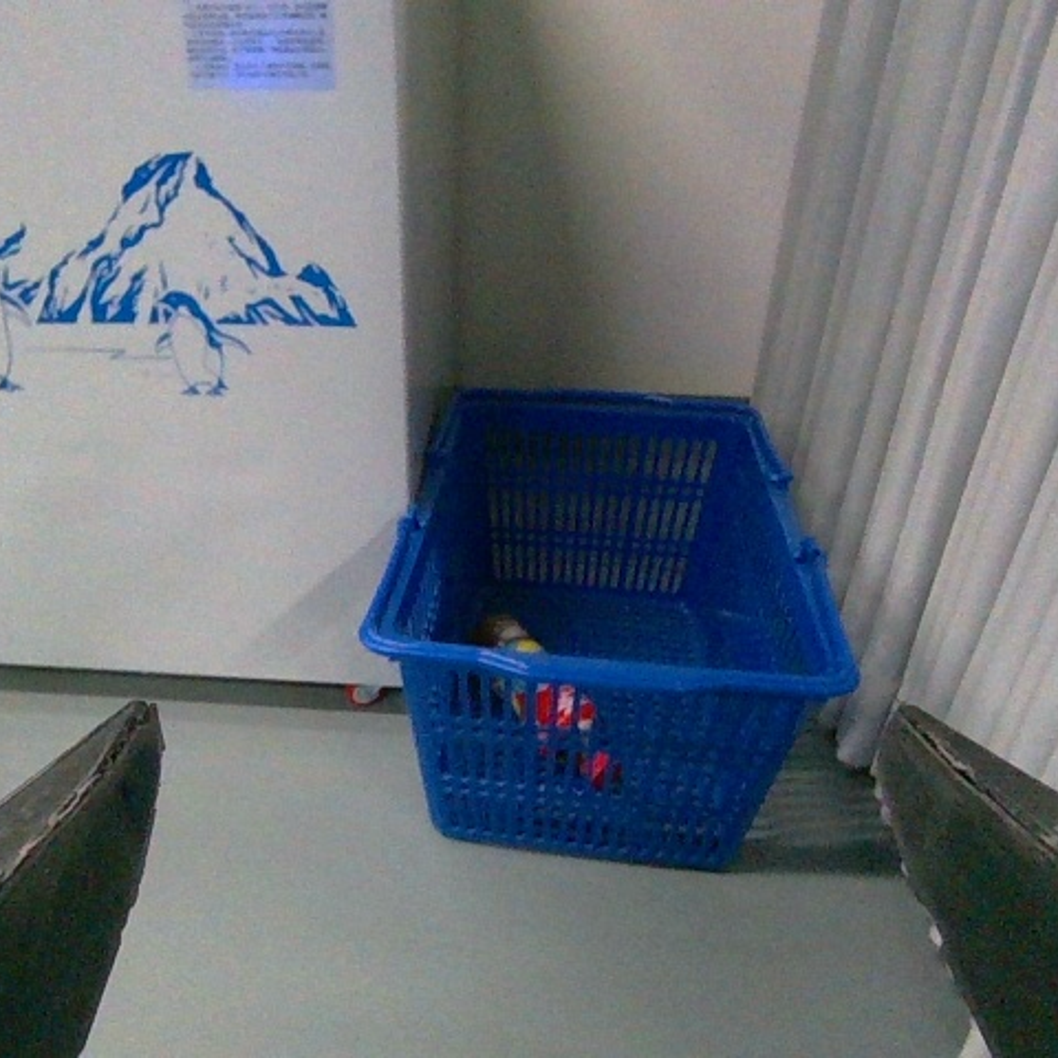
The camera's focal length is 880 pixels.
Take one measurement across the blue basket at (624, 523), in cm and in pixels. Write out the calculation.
Actual size ≈ 33.7 cm
Opposite edges: (369, 615), (845, 640)
Size in the image = √((845 − 369)² + (640 − 615)²) = 477 px
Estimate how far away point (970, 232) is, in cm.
58.5
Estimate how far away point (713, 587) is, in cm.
93.7
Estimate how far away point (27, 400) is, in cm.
73.2
